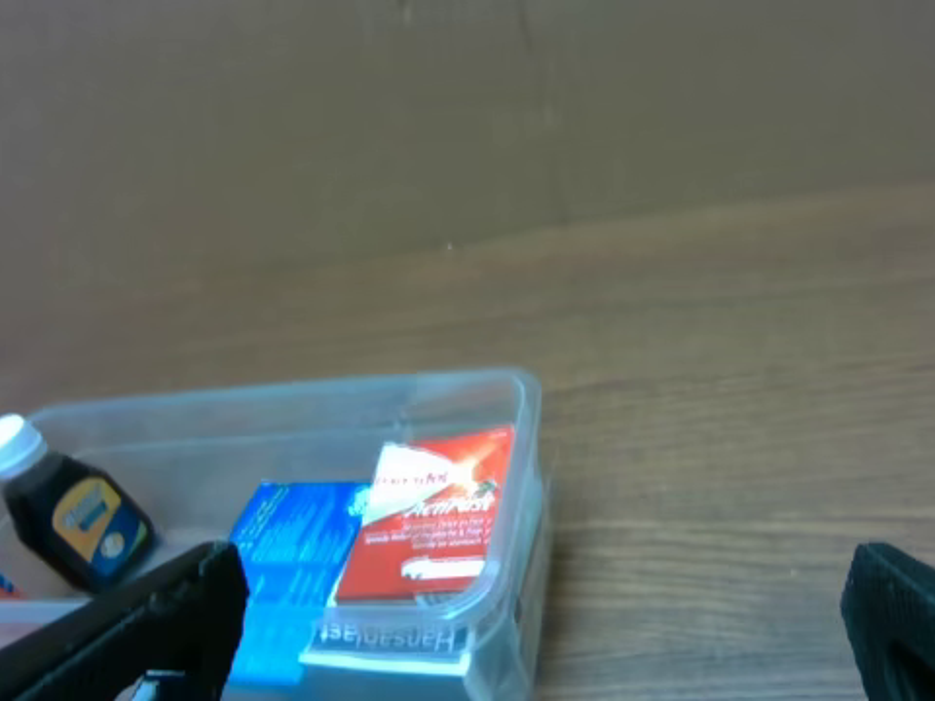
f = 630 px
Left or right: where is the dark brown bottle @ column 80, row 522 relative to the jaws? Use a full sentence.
To grasp the dark brown bottle @ column 80, row 522, the jaws have to slide left.
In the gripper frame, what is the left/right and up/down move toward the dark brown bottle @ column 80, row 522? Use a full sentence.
In gripper coordinates, pointing the fingers straight at the dark brown bottle @ column 80, row 522 calls for a shift of 260 millimetres to the left and 167 millimetres down.
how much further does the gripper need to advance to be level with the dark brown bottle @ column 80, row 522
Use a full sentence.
The axial distance from the jaws to the dark brown bottle @ column 80, row 522 is 209 millimetres.
